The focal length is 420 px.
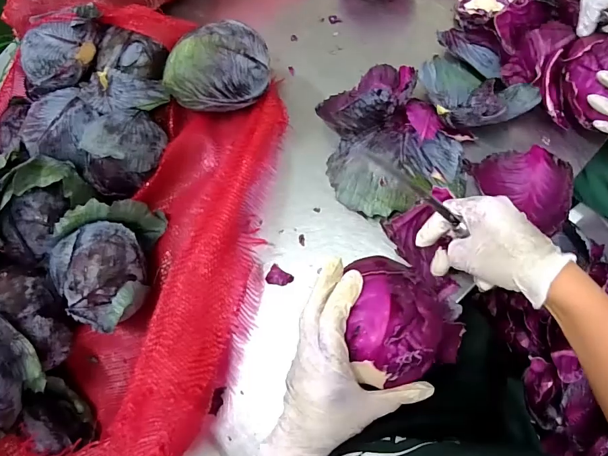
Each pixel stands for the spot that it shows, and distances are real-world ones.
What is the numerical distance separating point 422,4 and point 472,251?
461 mm

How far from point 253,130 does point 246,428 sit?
0.37 metres

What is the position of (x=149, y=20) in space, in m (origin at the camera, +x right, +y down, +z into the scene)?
(-0.227, -0.305, 0.519)

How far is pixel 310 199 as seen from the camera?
0.52 metres

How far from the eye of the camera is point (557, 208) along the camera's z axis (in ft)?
1.39

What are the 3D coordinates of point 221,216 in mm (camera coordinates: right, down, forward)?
(-98, -14, 484)

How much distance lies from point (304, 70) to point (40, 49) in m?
0.39

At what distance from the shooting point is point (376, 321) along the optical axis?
0.33 m

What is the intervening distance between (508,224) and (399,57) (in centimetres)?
32.3

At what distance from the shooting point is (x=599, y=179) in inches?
20.12

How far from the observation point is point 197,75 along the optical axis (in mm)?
488

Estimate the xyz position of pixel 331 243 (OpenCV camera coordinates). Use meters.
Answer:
(0.032, 0.018, 0.493)

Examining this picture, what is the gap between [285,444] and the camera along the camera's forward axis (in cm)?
32.4

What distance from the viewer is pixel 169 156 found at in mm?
533

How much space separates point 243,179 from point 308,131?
0.12m

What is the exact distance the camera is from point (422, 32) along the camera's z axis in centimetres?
54.4

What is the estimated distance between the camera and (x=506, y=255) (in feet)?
0.99
